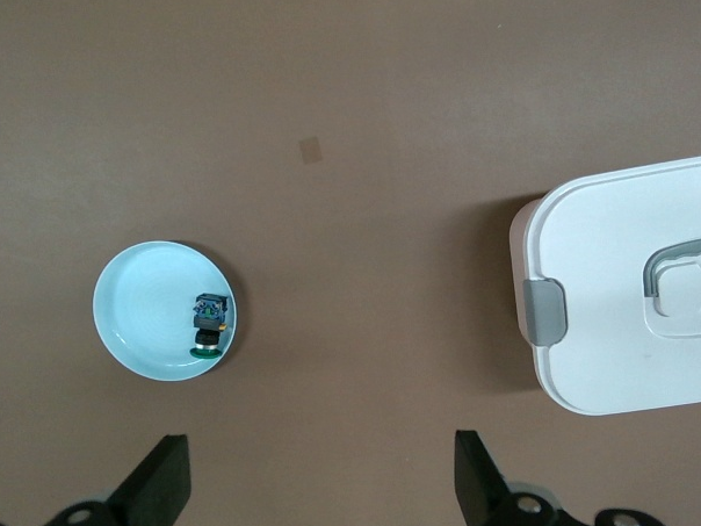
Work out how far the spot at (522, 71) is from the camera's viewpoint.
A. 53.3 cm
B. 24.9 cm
A. 53.3 cm
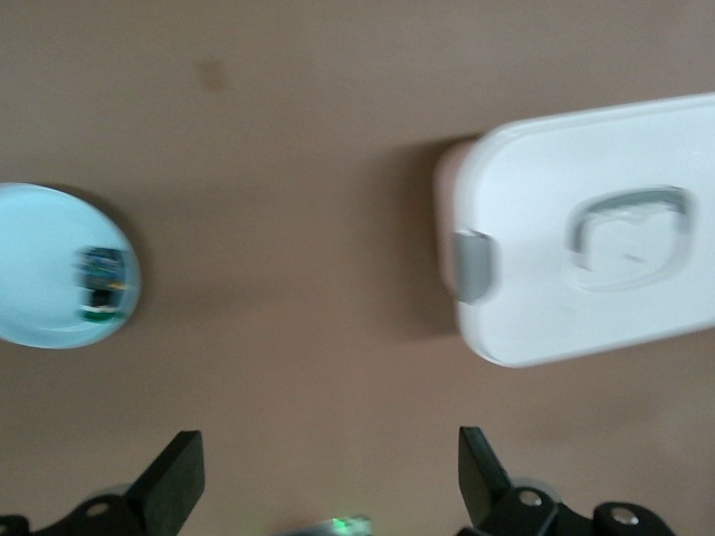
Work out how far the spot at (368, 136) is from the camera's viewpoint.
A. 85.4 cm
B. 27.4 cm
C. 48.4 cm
C. 48.4 cm
